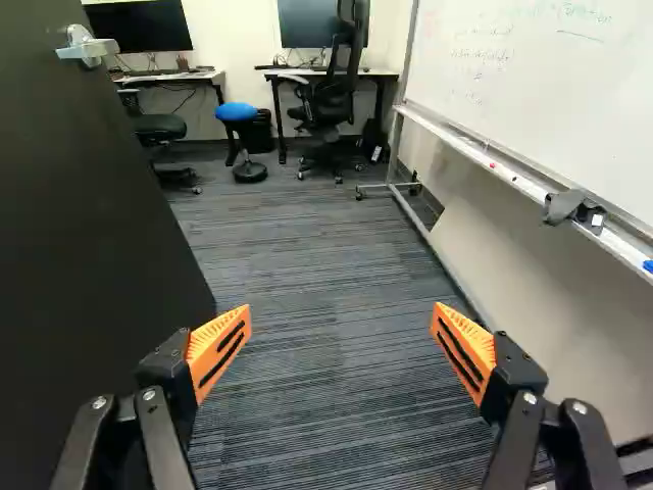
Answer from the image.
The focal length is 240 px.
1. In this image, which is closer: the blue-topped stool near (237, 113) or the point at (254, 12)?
the blue-topped stool near (237, 113)
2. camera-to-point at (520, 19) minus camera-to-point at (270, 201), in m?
about -1.25 metres
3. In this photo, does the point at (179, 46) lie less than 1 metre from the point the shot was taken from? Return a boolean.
false
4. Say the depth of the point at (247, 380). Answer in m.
about 0.95 metres
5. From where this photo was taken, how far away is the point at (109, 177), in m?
about 0.54 metres
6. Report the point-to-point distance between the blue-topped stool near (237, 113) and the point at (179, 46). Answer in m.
about 1.07 metres
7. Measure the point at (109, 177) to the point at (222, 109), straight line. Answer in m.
about 1.63 metres
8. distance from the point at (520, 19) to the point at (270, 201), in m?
about 1.70 metres
